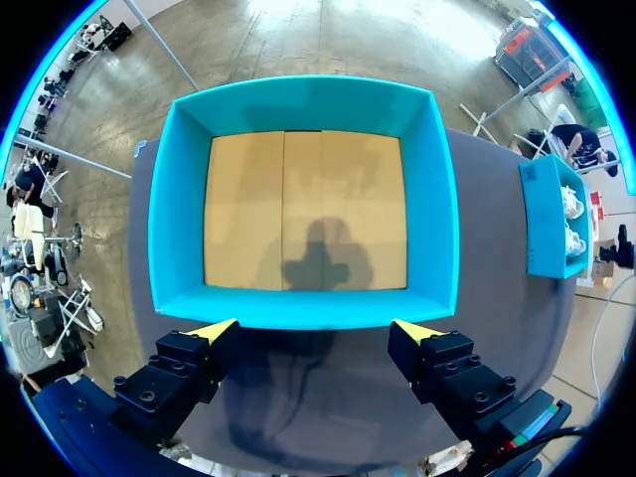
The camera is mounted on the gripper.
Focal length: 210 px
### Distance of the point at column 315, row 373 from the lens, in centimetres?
34 cm

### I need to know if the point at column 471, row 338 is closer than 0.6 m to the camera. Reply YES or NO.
YES

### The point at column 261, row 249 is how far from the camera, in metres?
0.34 m

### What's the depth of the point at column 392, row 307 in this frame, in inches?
9 in

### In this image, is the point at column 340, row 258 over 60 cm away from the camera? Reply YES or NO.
NO

